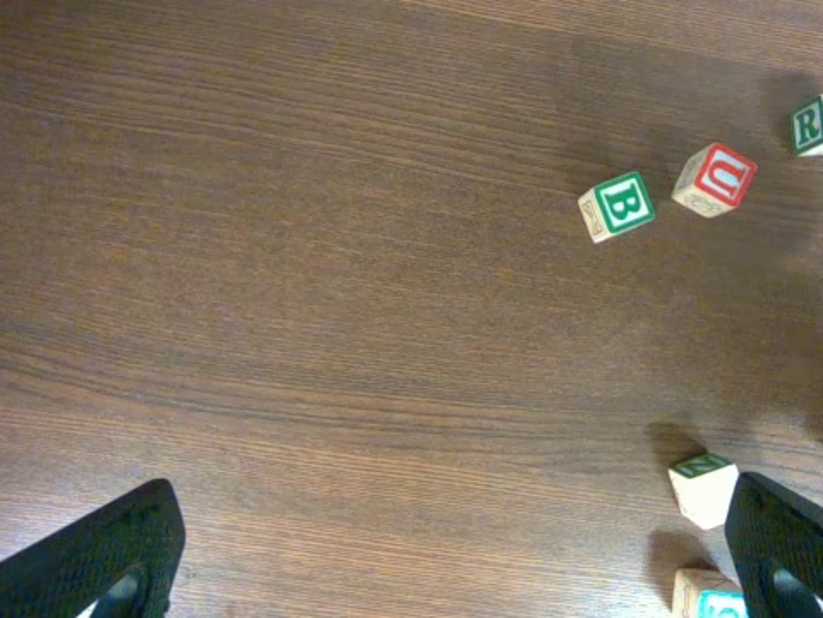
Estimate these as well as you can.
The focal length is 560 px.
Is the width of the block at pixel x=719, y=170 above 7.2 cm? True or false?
false
